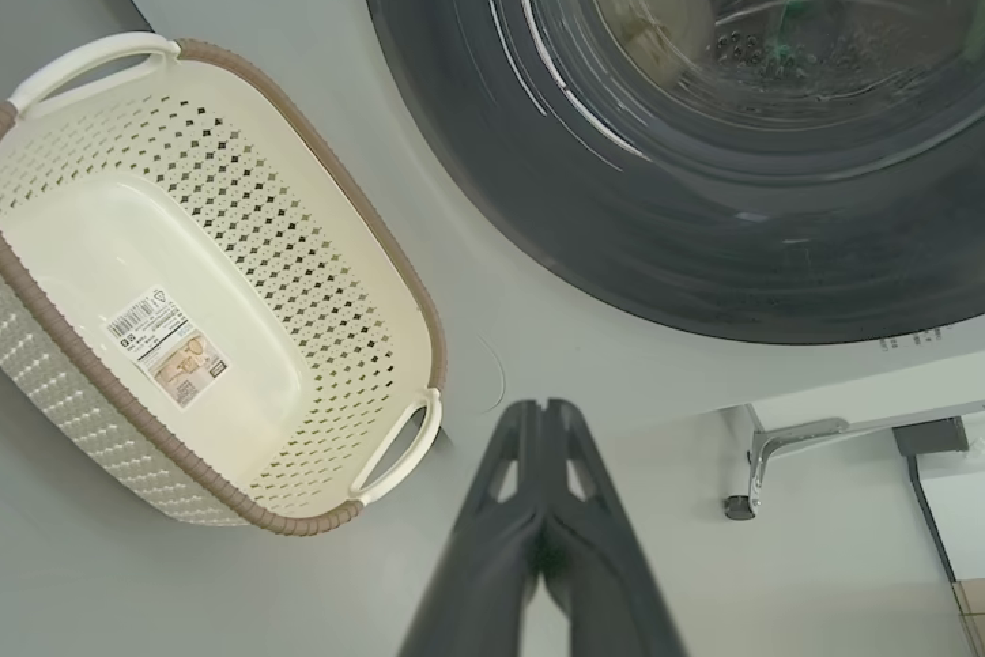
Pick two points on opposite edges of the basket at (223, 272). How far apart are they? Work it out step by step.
Physical size ≈ 24.1 cm
Endpoints: (48, 417), (344, 173)
Size in pixels = √((344 - 48)² + (417 - 173)²) = 384 px
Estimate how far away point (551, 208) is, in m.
0.435
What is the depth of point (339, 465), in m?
0.463
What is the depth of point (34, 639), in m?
0.379
